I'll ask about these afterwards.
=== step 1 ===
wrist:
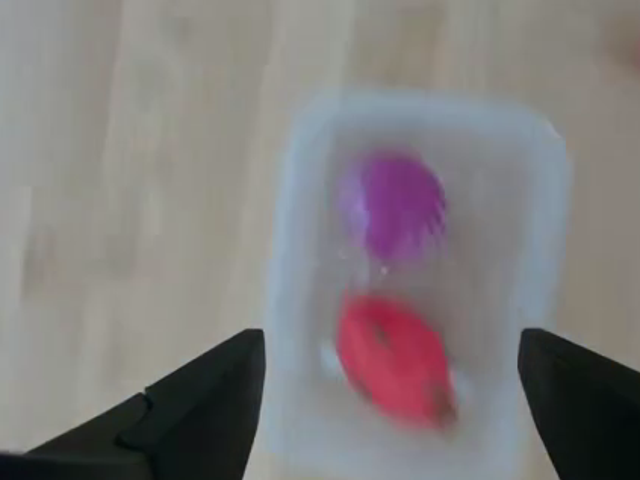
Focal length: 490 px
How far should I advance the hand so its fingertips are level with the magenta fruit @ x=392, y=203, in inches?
4.8 in

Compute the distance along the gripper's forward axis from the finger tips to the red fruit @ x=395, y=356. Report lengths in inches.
3.9 in

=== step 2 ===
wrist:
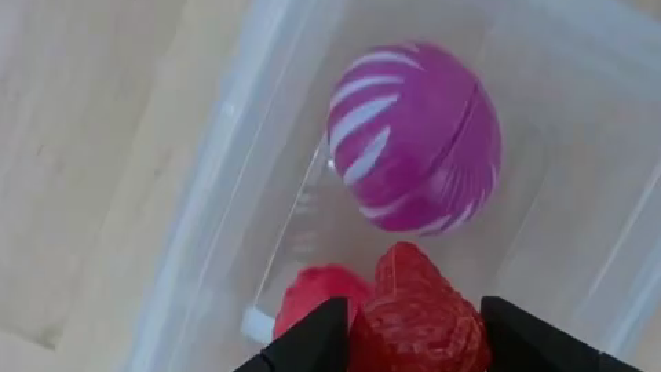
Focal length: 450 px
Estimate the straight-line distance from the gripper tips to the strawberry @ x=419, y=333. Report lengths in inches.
0.8 in

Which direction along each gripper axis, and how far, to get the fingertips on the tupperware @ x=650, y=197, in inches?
right 3.5 in, then up 0.6 in, then forward 2.4 in

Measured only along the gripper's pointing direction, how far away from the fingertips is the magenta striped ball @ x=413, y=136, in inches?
0.8 in

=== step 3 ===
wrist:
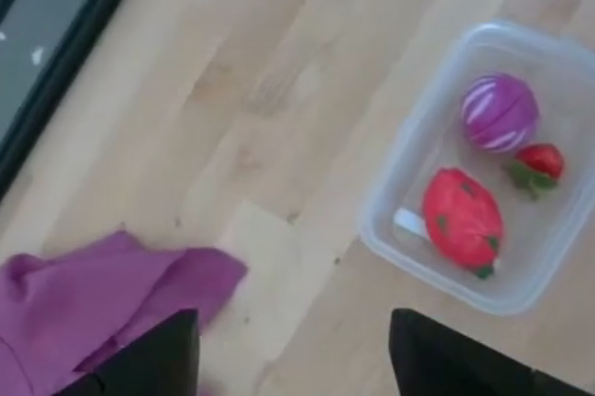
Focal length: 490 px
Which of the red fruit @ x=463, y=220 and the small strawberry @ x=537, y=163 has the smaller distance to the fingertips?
the red fruit

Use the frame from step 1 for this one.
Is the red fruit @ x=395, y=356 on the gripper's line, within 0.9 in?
nope

